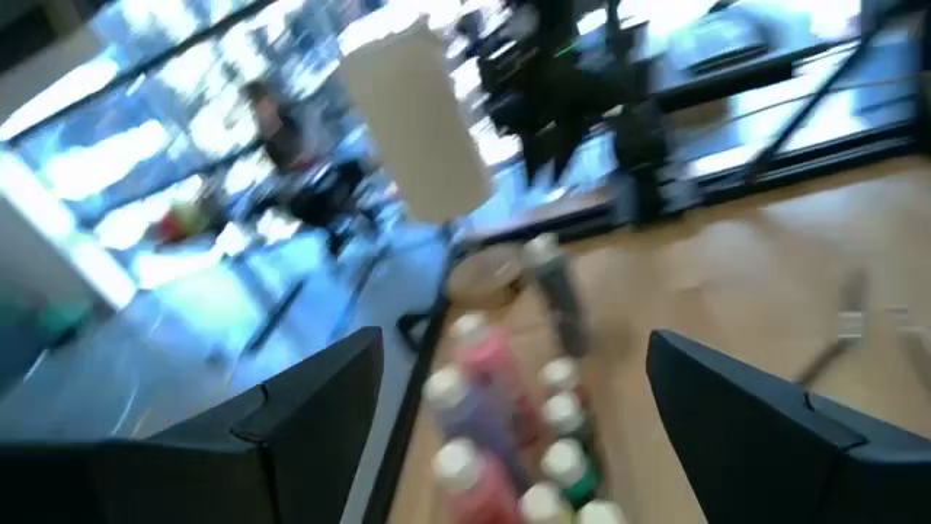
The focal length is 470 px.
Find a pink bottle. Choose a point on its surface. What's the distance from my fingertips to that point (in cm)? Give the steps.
Where the fingertips would meet: pixel (513, 349), depth ~ 11.0 cm
Pink bottle: pixel (470, 472), depth ~ 33.0 cm
Forward = object depth - fingertip depth = 33.0 - 11.0 = 22.0 cm
Right of the fingertips ~ -1.0 cm
Down from the fingertips ~ 12.5 cm
Straight-line distance = sqrt(forward**2 + right**2 + down**2) = sqrt(22.0**2 + (-1.0)**2 + 12.5**2) = 25.3 cm
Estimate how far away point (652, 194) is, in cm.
74.2
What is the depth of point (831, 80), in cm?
62.5
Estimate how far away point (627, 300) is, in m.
0.644
